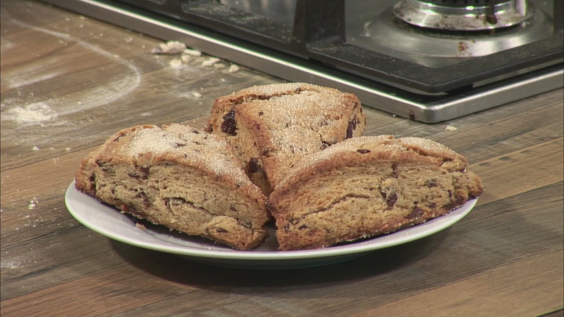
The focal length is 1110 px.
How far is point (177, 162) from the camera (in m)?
0.592
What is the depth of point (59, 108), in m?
0.872
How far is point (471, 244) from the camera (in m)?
0.627
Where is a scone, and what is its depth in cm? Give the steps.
Location: (369, 189)
Edges: (270, 211), (467, 169)
Apparent size = √((467 − 270)² + (211 − 169)²) = 201 px
Physical size ≈ 10.5 cm
Depth = focal length × physical size / apparent size = 1110 × 10.5 / 201 = 58.0 cm
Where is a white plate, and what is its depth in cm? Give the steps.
Location: (234, 257)
Edges: (70, 212), (465, 215)
Apparent size = √((465 − 70)² + (215 − 212)²) = 395 px
Physical size ≈ 20.7 cm
Depth = focal length × physical size / apparent size = 1110 × 20.7 / 395 = 58.2 cm
